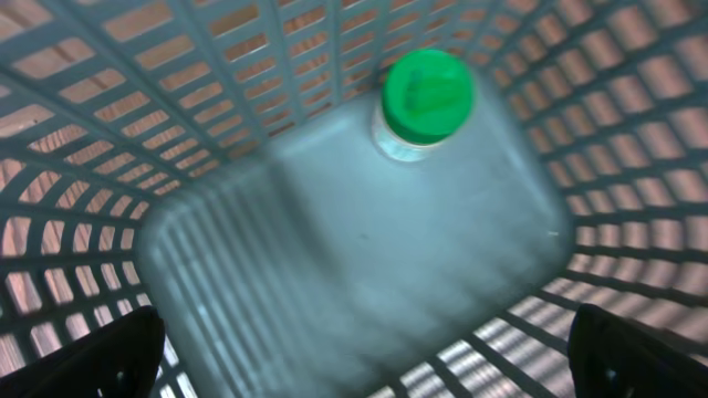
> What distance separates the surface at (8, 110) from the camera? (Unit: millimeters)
Depth: 148 millimeters.
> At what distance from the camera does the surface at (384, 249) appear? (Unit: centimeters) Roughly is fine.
I'd estimate 33 centimeters.
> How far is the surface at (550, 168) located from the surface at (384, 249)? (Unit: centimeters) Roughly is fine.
roughly 17 centimeters
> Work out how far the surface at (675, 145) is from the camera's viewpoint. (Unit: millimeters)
It's 217 millimeters away.
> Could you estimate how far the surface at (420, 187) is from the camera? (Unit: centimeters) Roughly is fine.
The depth is 34 centimeters.
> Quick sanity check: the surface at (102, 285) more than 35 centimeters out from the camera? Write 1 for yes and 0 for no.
0
